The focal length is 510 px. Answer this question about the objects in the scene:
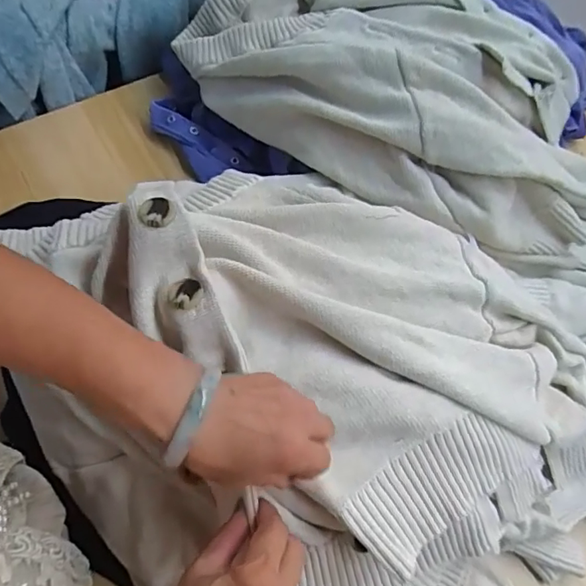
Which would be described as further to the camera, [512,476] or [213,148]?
[213,148]

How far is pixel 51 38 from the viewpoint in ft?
2.197

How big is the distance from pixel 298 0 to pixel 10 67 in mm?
383

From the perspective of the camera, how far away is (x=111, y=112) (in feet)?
2.449

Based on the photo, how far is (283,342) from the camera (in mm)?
427

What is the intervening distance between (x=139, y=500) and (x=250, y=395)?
0.634 feet

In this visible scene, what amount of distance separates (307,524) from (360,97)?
0.443 m

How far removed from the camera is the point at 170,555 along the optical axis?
17.69 inches

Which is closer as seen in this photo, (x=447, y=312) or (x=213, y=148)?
(x=447, y=312)

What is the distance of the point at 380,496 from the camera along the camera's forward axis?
15.94 inches

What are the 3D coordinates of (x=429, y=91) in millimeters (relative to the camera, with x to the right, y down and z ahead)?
(152, -225, 558)

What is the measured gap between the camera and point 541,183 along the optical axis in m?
0.566

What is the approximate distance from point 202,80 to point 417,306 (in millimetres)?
429

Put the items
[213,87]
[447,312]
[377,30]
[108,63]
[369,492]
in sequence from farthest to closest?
[108,63] → [213,87] → [377,30] → [447,312] → [369,492]

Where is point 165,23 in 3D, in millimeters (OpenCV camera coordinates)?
(-182, -386, 720)

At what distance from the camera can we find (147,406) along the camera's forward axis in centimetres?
31.2

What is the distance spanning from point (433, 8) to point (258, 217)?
0.368 meters

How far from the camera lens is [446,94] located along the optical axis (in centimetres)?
55.0

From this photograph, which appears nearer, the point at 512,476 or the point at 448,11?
the point at 512,476

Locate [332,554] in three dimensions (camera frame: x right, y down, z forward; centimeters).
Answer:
(3.3, 21.6, 42.5)

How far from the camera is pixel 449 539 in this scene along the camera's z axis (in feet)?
1.390

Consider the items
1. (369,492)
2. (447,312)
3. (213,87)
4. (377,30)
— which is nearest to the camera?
(369,492)

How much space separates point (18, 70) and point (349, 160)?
0.447 metres
